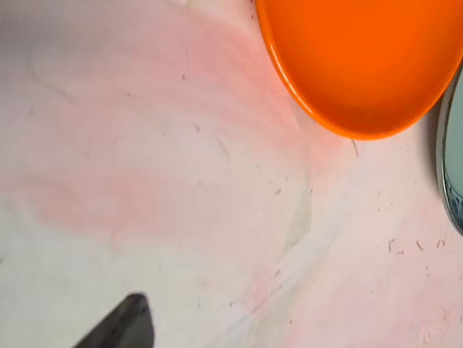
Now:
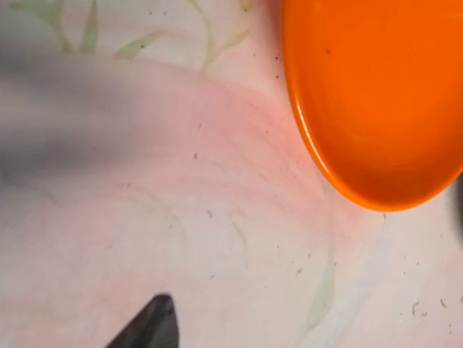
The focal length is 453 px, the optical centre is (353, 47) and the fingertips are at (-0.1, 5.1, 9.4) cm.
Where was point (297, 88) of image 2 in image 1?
[269, 28]
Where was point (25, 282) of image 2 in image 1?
[48, 162]
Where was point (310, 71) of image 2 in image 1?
[280, 13]
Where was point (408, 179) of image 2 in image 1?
[376, 114]
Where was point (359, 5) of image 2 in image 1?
out of view
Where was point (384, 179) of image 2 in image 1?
[353, 111]
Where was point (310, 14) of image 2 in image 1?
out of view
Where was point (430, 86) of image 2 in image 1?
[394, 36]
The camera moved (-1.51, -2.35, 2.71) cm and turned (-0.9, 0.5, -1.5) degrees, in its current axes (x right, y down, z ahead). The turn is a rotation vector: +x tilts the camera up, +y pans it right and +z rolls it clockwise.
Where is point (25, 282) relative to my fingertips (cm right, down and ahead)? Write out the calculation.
In image 1: (48, 162)
Lens distortion: small
Without the rotation = (48, 162) rotated by (0.9, -0.5, 1.5) degrees = (41, 147)
Disparity in y = 147 − 282 = -135 px
Pixels from centre = 147 − 47 = 100 px
Depth = (focal length × move down − pixels from centre × move ahead) ÷ disparity = (453 × (-2.35) − 100 × 2.71) ÷ (-135) = (-1064.55 − 271) ÷ (-135) = -1335.55 ÷ (-135) = 9.9 cm
Right of the camera ≈ -7.1 cm
Down from the camera ≈ 4.7 cm
Offset = (right, down, depth) − fingertips = (-7.1, 4.7, 9.9) − (-0.1, 5.1, 9.4) = (-7.0, -0.4, 0.5) cm
Would the fingertips close on that exact spot? no
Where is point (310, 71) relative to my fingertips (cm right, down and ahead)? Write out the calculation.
In image 1: (280, 13)
Lens distortion: small
Without the rotation = (280, 13) rotated by (0.9, -0.5, 1.5) degrees = (277, 4)
Disparity in y = 4 − 71 = -67 px
Pixels from centre = 4 − 47 = -43 px
Depth = (focal length × move down − pixels from centre × move ahead) ÷ disparity = (453 × (-2.35) − (-43) × 2.71) ÷ (-67) = (-1064.55 − (-116.53)) ÷ (-67) = -948.02 ÷ (-67) = 14.1 cm
Right of the camera = (x − centre x) × depth ÷ focal length = (310 − 353) × 14.1 ÷ 453 = -1.3 cm
Down from the camera = (y − centre y) × depth ÷ focal length = (71 − 47) × 14.1 ÷ 453 = 0.7 cm
Offset = (right, down, depth) − fingertips = (-1.3, 0.7, 14.1) − (-0.1, 5.1, 9.4) = (-1.2, -4.4, 4.7) cm
Would the fingertips close on that exact spot? no
